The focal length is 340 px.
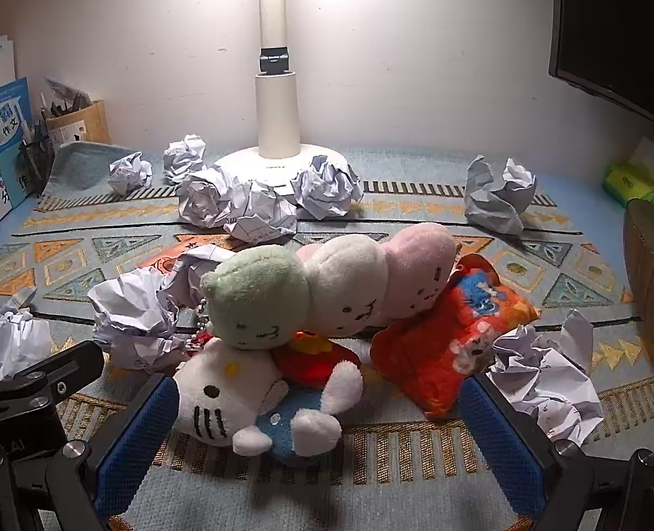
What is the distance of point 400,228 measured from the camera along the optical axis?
0.28m

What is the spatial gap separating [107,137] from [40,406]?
0.46 meters

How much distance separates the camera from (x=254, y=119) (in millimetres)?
416

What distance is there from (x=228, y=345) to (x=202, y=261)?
0.161ft

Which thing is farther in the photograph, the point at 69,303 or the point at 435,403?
the point at 69,303

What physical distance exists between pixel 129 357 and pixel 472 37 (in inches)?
19.17

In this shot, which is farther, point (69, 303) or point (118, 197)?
point (118, 197)

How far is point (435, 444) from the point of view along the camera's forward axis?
0.445ft

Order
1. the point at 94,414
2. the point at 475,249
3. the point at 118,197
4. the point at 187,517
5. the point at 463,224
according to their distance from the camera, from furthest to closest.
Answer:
the point at 118,197
the point at 463,224
the point at 475,249
the point at 94,414
the point at 187,517

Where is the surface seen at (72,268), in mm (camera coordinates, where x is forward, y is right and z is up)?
(241, -231, 0)

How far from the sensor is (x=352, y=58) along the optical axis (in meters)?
0.36

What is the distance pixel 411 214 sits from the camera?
30.3cm

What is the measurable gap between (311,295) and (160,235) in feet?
0.70

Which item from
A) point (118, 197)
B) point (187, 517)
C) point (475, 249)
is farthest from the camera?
point (118, 197)

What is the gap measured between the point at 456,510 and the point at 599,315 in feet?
0.64

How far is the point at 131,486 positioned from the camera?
60mm

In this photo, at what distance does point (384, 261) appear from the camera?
136mm

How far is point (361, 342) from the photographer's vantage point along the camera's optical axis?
0.615 feet

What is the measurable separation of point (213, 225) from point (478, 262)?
0.684 ft

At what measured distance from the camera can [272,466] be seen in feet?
0.42

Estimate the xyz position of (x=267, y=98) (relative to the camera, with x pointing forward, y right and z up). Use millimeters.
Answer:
(330, -63, 183)

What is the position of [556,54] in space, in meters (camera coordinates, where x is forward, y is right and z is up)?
(0.247, 0.252, 0.234)

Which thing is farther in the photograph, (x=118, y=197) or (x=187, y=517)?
(x=118, y=197)
